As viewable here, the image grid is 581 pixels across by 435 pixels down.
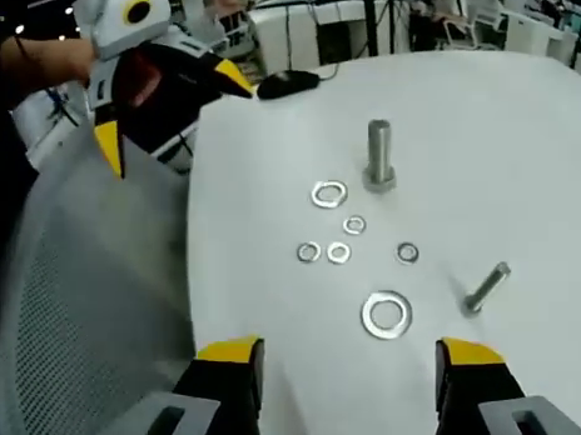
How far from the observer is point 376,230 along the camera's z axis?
0.21m

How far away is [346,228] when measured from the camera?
0.22 m

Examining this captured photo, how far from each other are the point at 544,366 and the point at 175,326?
11.82 inches

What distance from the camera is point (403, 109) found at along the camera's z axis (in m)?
0.33

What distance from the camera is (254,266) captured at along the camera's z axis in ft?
0.72

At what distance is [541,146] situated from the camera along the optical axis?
22.3cm

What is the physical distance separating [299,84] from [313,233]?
1.001 ft

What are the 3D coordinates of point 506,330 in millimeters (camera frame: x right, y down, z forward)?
(148, 81, 128)

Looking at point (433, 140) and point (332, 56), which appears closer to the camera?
point (433, 140)

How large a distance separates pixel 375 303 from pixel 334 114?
0.27m

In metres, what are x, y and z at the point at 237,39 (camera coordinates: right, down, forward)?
(-0.616, -1.782, 2.211)

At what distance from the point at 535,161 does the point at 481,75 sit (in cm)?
28.7

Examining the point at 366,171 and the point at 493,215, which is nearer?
the point at 493,215

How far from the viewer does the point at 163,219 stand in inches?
10.78

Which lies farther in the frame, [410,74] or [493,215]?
[410,74]

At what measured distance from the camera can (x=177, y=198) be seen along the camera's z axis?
0.32 metres

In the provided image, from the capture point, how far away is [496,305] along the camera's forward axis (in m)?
0.14
